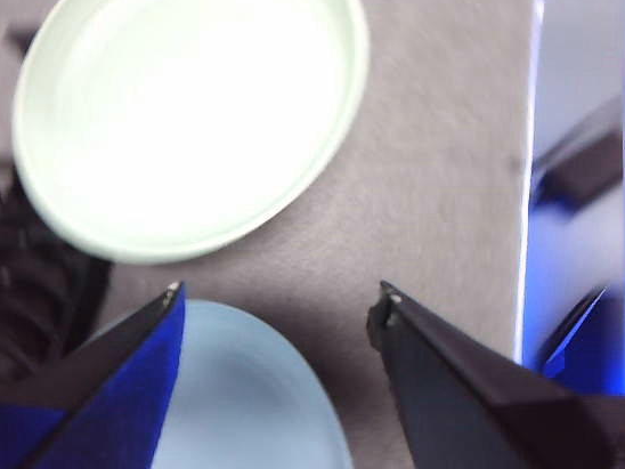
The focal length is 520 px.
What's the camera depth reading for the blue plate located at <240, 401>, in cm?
Maybe 30 centimetres.
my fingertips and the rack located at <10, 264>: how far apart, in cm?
Distance is 28 centimetres.
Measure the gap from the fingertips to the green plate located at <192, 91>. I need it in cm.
23 centimetres from the fingertips.
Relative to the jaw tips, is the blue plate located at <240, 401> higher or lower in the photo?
The blue plate located at <240, 401> is lower in the photo.
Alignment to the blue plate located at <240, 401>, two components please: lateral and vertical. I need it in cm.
2 centimetres left and 14 centimetres down, roughly.
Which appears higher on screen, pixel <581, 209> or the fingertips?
Pixel <581, 209> is higher in the image.
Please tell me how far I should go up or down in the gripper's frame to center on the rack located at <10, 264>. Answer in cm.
It's 9 centimetres down in the gripper's frame.
